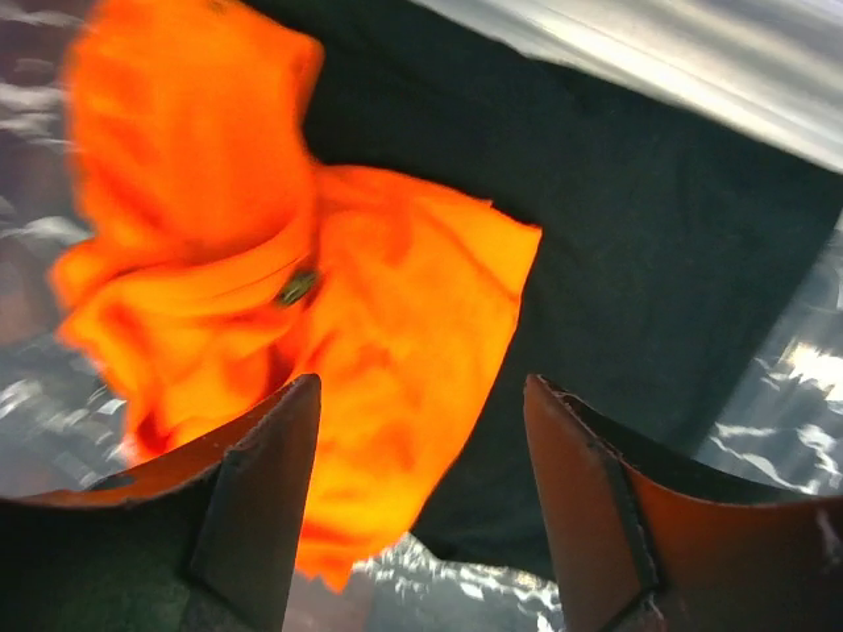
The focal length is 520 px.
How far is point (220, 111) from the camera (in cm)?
19.3
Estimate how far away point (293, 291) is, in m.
0.199
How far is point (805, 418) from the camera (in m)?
0.259
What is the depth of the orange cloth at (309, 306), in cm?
21.1
